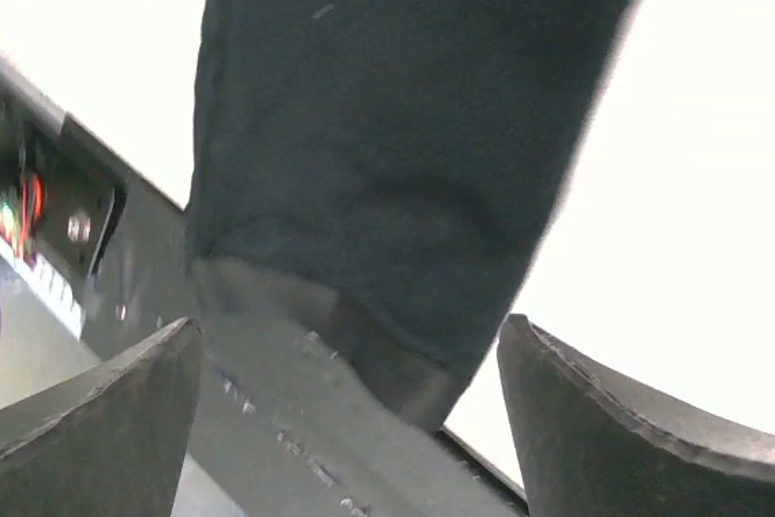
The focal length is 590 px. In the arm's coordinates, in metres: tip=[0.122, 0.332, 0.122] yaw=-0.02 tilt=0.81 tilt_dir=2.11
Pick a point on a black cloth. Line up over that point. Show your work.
Black cloth: pixel (405, 49)
Going straight down, the gripper lands at: (472, 244)
Offset right in the image ~ -0.031 m
Offset up in the image ~ 0.077 m
Image right, in the arm's axes = (cos(yaw), sin(yaw)) = (cos(-0.02), sin(-0.02)) = (1.000, -0.020)
Image up, in the arm's axes = (-sin(yaw), cos(yaw)) = (0.020, 1.000)
Move = offset right * image right + offset up * image up = -0.031 * (1.000, -0.020) + 0.077 * (0.020, 1.000) = (-0.029, 0.078) m
New position = tip + move = (0.122, 0.332) + (-0.029, 0.078) = (0.093, 0.410) m
Length of the move = sqrt((-0.029)**2 + 0.078**2) = 0.083 m
Lined up before the move (within 0.02 m)? 0.083 >= 0.02, so no
